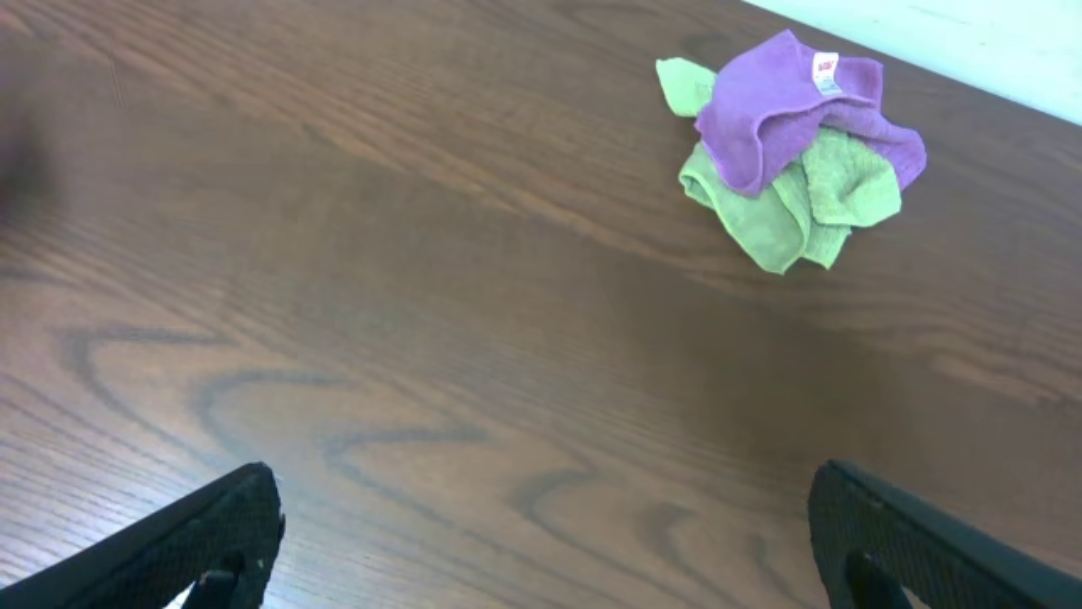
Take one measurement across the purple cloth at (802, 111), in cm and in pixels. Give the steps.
Actual size ≈ 14.9 cm
Endpoints: (698, 117), (879, 107)
Apparent size = √((879 - 698)² + (117 - 107)²) = 181 px
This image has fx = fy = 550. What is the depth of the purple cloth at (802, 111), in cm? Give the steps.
Distance from the camera = focal length × actual size / apparent size = 550 × 14.9 / 181 = 45.3 cm
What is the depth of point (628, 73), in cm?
53.4
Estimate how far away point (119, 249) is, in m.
0.41
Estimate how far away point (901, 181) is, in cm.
50.1
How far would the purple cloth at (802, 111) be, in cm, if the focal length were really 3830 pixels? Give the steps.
Distance from the camera = focal length × actual size / apparent size = 3830 × 14.9 / 181 = 315.3 cm
